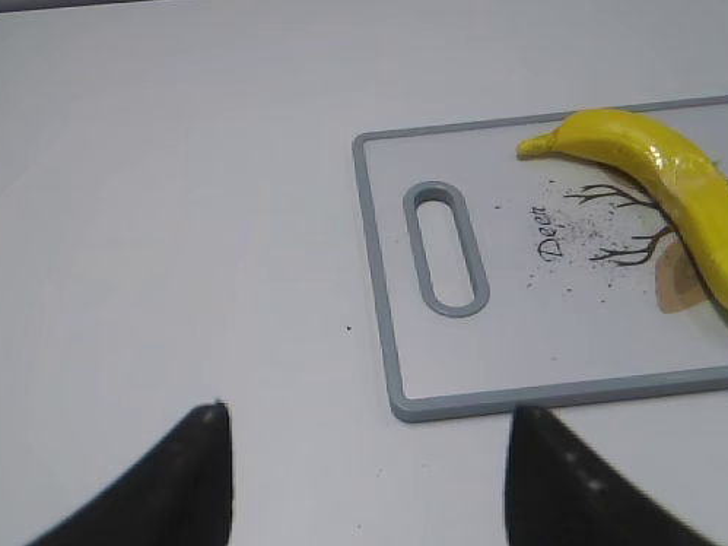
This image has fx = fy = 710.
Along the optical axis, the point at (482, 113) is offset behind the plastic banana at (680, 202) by 102 mm.
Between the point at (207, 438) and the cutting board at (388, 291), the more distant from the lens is the cutting board at (388, 291).
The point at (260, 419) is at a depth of 382 mm.
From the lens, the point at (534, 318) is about 412 mm away.
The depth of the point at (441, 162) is 499 mm.
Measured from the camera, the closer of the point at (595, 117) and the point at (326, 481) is the point at (326, 481).
